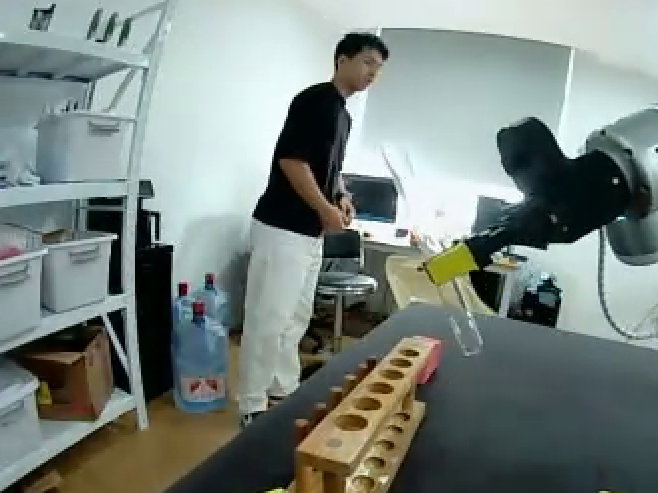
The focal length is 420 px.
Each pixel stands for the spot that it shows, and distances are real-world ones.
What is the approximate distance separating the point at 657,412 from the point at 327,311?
7.875 feet

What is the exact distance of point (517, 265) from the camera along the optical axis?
95.38 inches

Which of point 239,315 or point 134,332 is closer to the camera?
point 134,332

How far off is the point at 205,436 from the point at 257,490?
58.53 inches

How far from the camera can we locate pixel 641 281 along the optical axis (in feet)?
7.487

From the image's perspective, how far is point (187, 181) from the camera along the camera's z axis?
2.320 m

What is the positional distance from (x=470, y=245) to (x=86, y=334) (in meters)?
1.597

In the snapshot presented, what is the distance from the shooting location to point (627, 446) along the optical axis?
35.0 centimetres

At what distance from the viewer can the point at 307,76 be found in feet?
9.746

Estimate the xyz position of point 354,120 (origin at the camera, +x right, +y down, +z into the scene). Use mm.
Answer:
(155, -978, 3150)

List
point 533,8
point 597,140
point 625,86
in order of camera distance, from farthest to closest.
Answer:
point 625,86, point 533,8, point 597,140

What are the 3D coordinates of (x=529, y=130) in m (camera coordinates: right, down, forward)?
(0.158, -0.105, 0.314)

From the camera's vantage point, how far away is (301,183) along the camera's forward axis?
1.409 meters

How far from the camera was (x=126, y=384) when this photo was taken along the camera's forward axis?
1.656 m

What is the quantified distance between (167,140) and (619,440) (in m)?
2.313

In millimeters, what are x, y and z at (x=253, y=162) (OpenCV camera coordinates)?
(-518, -571, 2747)

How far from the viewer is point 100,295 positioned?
137.2 centimetres

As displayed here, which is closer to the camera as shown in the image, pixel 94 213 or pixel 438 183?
pixel 94 213

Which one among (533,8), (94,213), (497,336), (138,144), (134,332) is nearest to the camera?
(497,336)

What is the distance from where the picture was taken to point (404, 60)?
2.917m

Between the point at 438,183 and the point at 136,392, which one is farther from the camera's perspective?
the point at 438,183

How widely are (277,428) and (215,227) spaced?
2.305 metres

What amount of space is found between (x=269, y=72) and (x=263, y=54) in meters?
0.140
